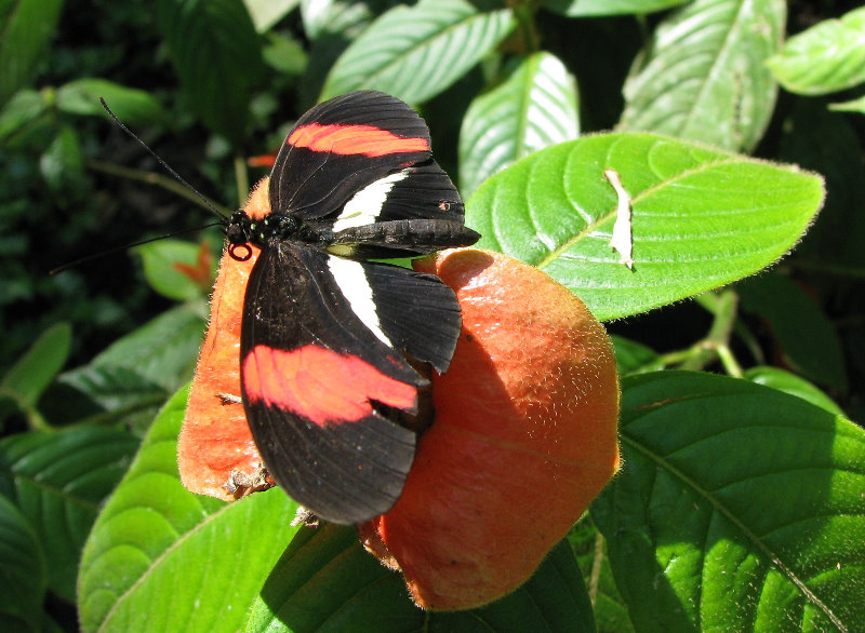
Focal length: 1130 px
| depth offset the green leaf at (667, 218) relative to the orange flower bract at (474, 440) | 0.053 meters |
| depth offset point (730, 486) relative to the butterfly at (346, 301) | 0.027 meters |
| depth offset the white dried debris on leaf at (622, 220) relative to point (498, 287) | 0.043 meters |
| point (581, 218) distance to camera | 0.214 meters |
